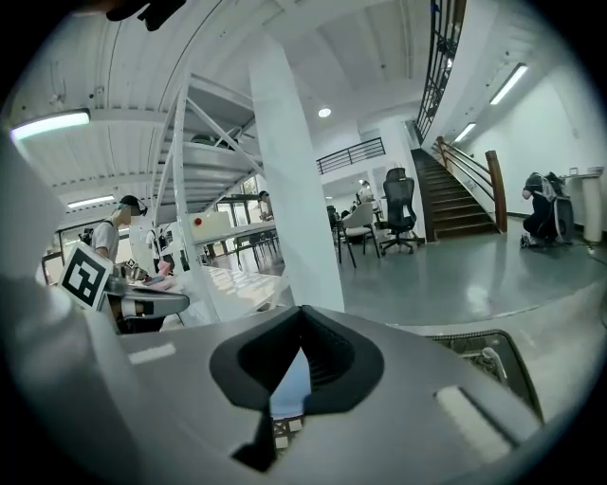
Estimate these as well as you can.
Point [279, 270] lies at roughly 245 centimetres from the camera.
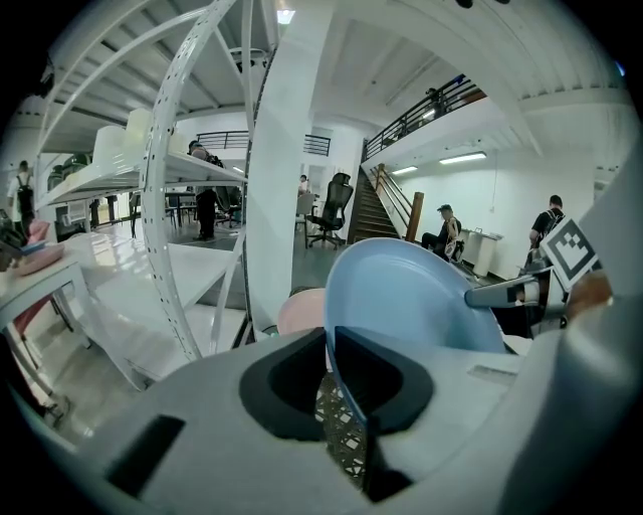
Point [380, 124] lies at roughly 524 centimetres from the camera.
